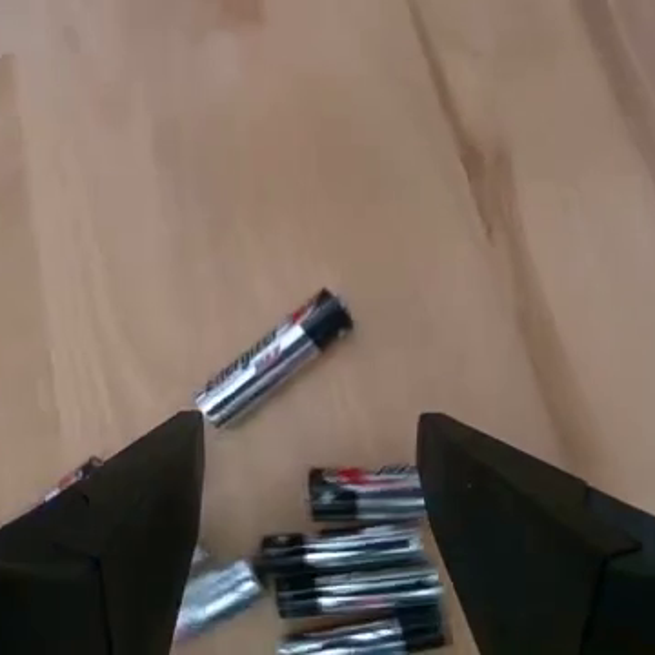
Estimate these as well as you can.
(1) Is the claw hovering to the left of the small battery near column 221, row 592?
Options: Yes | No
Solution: No
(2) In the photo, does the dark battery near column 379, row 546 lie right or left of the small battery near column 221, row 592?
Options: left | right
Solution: right
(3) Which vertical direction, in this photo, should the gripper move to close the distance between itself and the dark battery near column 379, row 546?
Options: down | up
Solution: down
